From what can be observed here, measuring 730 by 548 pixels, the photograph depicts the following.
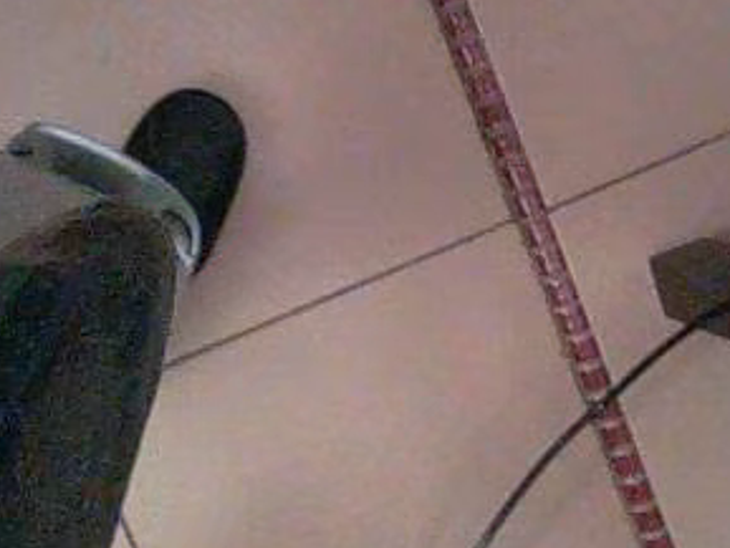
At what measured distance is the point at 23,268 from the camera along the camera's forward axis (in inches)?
3.16

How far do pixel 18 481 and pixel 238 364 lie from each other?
1.929 ft

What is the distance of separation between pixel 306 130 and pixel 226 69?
6.2 cm

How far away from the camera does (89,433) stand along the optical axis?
79mm

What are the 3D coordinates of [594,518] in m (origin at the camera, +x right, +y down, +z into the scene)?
(0.155, 0.163, 0.697)

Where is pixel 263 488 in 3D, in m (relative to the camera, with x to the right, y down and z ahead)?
(-0.063, 0.133, 0.659)

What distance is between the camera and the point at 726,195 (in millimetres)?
681

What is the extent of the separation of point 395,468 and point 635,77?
30.0 centimetres

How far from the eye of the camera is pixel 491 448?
67.8cm

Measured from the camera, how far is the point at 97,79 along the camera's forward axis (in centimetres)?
61.1

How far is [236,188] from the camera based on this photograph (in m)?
0.636

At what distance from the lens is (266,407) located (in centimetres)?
65.4

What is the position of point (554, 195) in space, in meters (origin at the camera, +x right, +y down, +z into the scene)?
(0.125, -0.052, 0.668)

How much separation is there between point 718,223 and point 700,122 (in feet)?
0.228

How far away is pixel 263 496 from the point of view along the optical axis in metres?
0.660

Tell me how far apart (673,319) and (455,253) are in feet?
0.516

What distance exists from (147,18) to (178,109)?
0.058 meters

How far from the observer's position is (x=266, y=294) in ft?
2.125
